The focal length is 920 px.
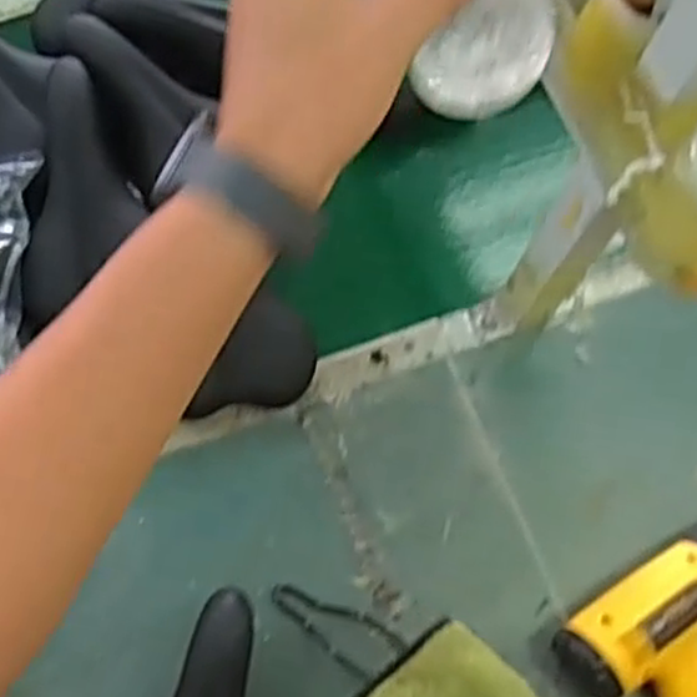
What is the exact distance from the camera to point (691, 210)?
0.640 m

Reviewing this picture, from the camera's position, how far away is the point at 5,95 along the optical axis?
0.938m

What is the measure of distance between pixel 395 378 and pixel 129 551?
31.0 centimetres

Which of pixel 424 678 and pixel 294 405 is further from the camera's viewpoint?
pixel 294 405

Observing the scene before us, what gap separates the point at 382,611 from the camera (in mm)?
842

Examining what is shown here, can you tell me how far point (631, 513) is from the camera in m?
0.941

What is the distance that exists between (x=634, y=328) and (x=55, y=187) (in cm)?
58.7

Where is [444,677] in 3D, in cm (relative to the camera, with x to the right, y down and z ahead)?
(5.5, 19.2, 53.6)

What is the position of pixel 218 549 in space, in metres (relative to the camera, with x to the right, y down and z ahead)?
(-0.123, 0.189, 0.848)

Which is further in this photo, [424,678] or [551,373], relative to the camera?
[551,373]

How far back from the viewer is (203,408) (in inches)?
34.29

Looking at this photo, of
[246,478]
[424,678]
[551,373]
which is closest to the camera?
[424,678]

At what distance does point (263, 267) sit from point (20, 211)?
575mm

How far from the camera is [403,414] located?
91.0cm

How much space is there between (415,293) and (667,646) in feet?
1.995

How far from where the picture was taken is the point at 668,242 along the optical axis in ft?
2.231

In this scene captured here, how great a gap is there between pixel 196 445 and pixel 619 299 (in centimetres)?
44.2

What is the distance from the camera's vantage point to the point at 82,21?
0.944 metres

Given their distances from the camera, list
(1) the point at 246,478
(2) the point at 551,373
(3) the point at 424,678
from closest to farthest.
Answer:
1. (3) the point at 424,678
2. (1) the point at 246,478
3. (2) the point at 551,373

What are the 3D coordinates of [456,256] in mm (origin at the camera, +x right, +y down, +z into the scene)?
(138, -118, 1257)

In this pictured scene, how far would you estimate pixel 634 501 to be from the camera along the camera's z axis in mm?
943

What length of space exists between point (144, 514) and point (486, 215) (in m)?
0.615
